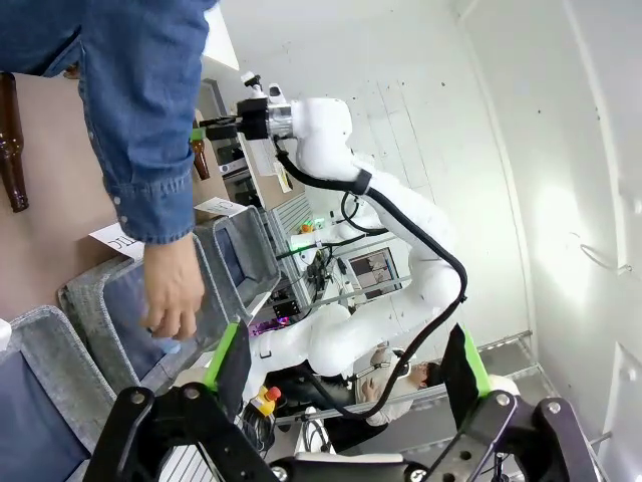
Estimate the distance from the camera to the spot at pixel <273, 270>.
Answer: 39.3 inches from the camera.
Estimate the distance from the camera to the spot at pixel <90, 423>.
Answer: 13.7 inches from the camera.
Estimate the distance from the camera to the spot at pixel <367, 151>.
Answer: 98.8 inches from the camera.
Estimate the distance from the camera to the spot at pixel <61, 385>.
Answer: 12.9 inches from the camera.
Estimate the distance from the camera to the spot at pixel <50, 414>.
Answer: 12.6 inches from the camera.
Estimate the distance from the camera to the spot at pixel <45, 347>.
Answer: 12.5 inches from the camera.
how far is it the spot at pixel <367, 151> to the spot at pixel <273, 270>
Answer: It's about 69.6 inches.
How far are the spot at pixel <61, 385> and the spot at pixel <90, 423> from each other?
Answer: Straight line: 2.4 inches.
